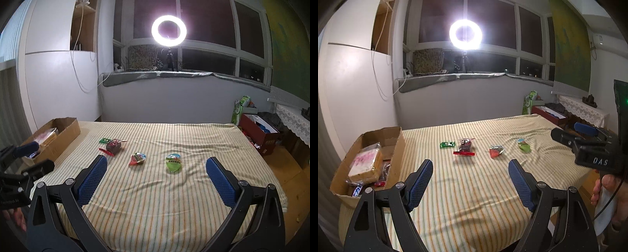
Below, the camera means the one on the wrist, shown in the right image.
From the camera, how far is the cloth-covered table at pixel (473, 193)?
The cloth-covered table at pixel (473, 193) sits about 206 mm away.
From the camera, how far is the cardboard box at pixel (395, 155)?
The cardboard box at pixel (395, 155) sits about 224 mm away.
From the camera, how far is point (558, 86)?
Point (558, 86) sits about 1024 mm away.
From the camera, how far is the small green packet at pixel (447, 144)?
The small green packet at pixel (447, 144) sits about 349 mm away.
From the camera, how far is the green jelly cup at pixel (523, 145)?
The green jelly cup at pixel (523, 145) sits about 324 mm away.
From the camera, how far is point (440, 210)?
Point (440, 210) sits about 170 mm away.
